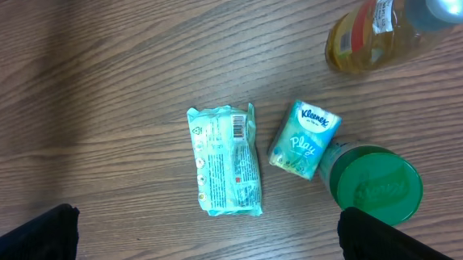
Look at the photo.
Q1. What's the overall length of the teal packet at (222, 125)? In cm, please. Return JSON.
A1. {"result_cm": 12.2}

